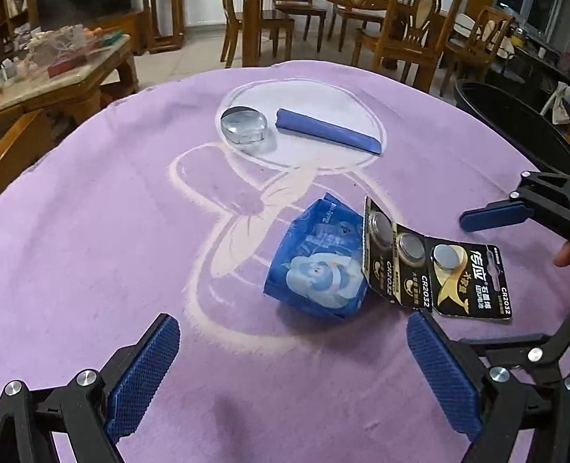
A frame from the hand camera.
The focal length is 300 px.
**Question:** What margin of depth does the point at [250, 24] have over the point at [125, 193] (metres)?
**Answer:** 1.33 m

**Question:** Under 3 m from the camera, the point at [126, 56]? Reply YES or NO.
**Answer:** YES

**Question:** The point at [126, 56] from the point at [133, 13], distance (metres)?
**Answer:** 1.17 m

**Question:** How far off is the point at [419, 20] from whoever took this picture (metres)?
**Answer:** 1.30 m

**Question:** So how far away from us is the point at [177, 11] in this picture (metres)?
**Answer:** 2.23 m

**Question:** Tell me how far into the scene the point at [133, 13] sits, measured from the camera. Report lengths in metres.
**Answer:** 2.04 m

